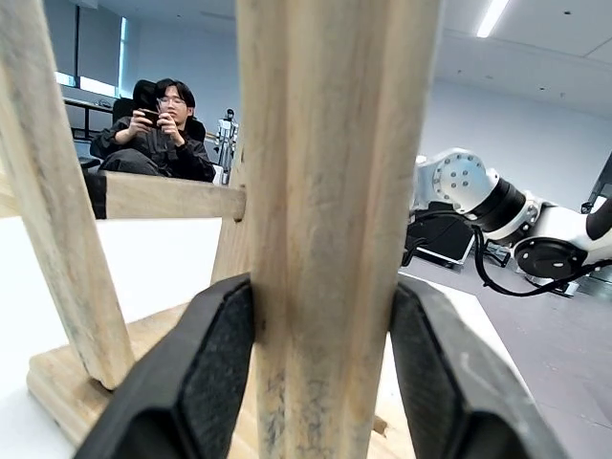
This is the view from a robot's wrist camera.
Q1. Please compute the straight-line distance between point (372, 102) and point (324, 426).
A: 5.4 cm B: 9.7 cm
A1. B

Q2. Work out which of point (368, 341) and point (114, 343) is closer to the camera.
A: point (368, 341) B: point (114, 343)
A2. A

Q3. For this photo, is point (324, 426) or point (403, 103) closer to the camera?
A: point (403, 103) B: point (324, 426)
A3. A

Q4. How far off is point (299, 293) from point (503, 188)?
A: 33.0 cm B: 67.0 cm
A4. A

